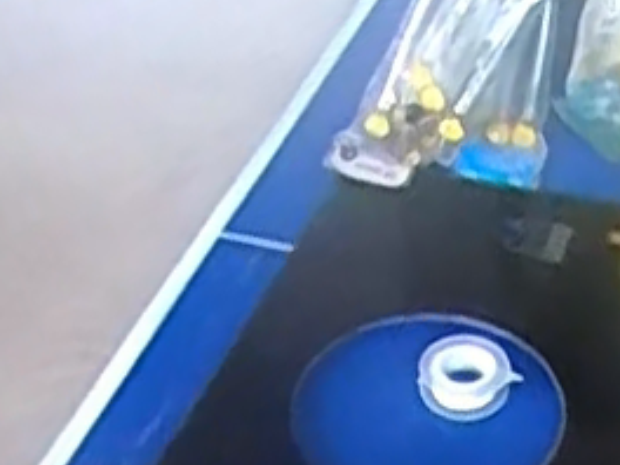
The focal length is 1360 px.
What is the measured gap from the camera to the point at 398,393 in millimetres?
1031

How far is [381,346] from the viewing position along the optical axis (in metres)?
1.068

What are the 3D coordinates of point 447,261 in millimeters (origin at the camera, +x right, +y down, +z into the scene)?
(127, 27, 1251)

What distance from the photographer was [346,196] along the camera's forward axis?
1238 mm

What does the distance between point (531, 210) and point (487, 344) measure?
0.772 feet

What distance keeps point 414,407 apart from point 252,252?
227mm

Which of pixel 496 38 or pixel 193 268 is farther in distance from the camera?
pixel 496 38

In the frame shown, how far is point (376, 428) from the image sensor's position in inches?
40.08

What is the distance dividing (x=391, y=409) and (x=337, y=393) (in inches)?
1.71

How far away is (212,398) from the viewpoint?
3.388 feet

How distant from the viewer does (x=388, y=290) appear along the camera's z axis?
124.3 centimetres

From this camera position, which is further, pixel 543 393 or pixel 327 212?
pixel 327 212

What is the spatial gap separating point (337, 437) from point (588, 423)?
1.206ft

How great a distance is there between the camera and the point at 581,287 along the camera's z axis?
1.268 meters

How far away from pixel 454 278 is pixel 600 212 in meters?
0.149

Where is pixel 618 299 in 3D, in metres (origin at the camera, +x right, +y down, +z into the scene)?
(0.289, 0.063, 1.252)

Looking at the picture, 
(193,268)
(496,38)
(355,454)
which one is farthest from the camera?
(496,38)

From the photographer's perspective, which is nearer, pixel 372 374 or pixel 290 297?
pixel 372 374

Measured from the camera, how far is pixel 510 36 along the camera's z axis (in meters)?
1.371

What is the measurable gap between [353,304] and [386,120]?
7.66 inches

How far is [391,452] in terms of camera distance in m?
1.015

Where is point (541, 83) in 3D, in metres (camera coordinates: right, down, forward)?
(0.234, -0.151, 1.361)

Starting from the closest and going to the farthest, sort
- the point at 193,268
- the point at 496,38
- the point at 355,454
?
the point at 355,454 → the point at 193,268 → the point at 496,38
